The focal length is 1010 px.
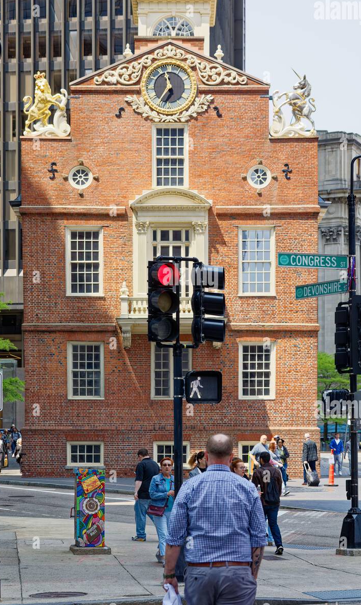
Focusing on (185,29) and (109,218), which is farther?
(185,29)

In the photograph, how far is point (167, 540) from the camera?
7.97 meters

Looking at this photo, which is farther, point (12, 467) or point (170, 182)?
point (12, 467)

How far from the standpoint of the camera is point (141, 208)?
121ft

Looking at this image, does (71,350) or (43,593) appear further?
(71,350)

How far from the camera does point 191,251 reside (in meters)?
36.9

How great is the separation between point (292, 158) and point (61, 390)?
1216cm

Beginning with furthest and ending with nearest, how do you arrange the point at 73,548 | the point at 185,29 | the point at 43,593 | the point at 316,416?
the point at 185,29, the point at 316,416, the point at 73,548, the point at 43,593

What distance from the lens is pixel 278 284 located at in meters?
37.2

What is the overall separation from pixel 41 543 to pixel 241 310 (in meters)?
19.3

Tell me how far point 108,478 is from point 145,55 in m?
15.6

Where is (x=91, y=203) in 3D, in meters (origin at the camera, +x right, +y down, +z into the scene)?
(-3.28, -3.66, 37.25)

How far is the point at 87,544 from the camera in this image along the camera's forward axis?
1732 cm

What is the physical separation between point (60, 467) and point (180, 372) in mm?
23716

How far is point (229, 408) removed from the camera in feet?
121

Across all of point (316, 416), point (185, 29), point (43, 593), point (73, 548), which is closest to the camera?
point (43, 593)

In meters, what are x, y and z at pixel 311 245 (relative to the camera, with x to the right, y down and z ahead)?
(4.82, -2.12, 37.11)

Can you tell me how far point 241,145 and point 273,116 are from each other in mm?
1741

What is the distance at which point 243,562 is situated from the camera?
306 inches

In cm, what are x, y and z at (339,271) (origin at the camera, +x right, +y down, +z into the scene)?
(1119, -220, 7058)

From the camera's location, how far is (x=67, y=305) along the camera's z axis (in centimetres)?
3704

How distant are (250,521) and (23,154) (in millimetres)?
30933

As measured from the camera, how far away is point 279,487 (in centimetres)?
1749
